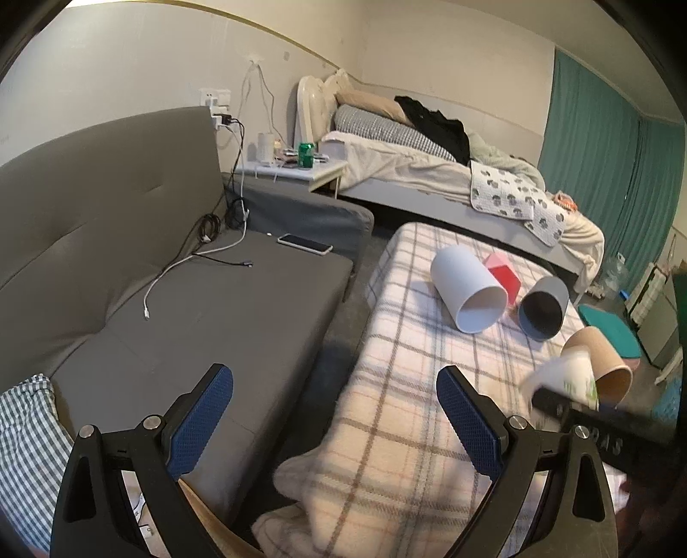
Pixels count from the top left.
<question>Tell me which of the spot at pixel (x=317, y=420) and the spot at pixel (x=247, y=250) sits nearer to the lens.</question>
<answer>spot at pixel (x=317, y=420)</answer>
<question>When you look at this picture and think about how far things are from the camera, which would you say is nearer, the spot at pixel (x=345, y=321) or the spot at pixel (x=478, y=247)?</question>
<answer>spot at pixel (x=478, y=247)</answer>
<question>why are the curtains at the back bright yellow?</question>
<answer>they're not yellow, they're teal</answer>
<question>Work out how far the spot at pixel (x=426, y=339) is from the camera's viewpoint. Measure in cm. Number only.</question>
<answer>27.0</answer>
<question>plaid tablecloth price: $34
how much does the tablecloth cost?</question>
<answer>$34</answer>
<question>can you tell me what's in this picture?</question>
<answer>a room seen past black gripper fingers, with a sofa, a table under a plaid cloth holding several cup-like objects, and a messy bed by some curtains at the back.</answer>
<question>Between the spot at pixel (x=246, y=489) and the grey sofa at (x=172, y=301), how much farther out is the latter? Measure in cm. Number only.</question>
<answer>22.5</answer>
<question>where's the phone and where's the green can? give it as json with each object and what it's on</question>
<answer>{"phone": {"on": "sofa"}, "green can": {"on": "small white table"}}</answer>
